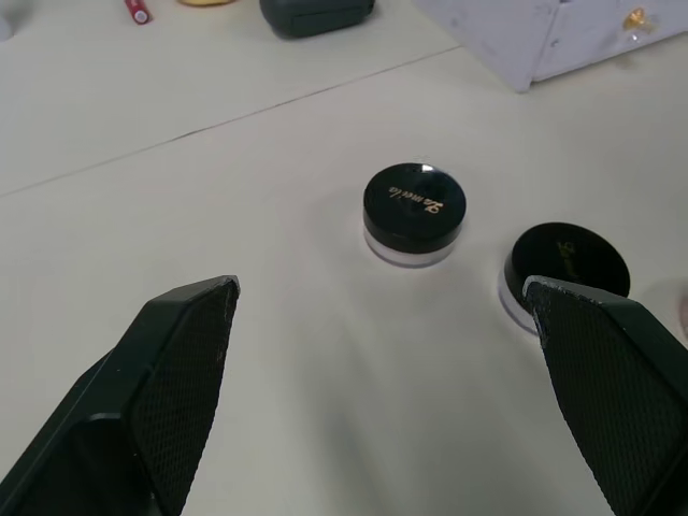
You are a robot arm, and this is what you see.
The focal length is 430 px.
Q1. How far is the spot at (x=431, y=72) from me, looking through this camera, in inches?
A1. 13.1

Q2. How far is the compacts at (x=414, y=211) from me, looking through this camera, in inches?
A2. 8.5

Q3. How far is the spot at (x=370, y=500) from me, looking through this camera, in inches?
A3. 6.3

Q4. How far is the spot at (x=672, y=386) from me, looking through this camera, in inches?
A4. 2.3

Q5. How far is the spot at (x=215, y=306) from me, looking through this camera, in inches?
A5. 3.4

Q6. How far is the spot at (x=315, y=196) from me, looking through this camera, in inches?
A6. 10.1

Q7. I want the one farther from the camera, the spot at (x=52, y=183) or the spot at (x=174, y=477).
A7. spot at (x=52, y=183)

Q8. Measure how far the spot at (x=174, y=477) and the compacts at (x=414, y=211) are from each other. (in inches)
A8. 6.8

